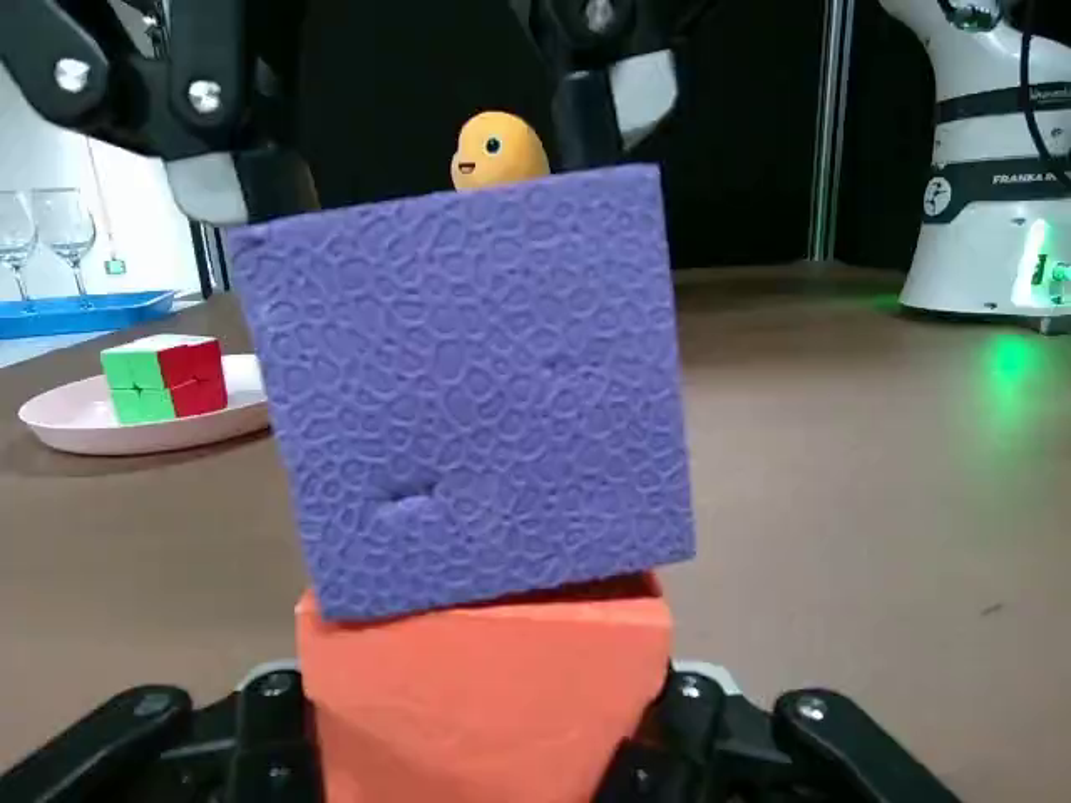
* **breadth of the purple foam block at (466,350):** 5.5 cm
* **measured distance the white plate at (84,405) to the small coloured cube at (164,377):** 9.3 cm
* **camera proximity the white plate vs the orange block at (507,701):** the orange block
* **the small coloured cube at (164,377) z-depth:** 39.7 cm
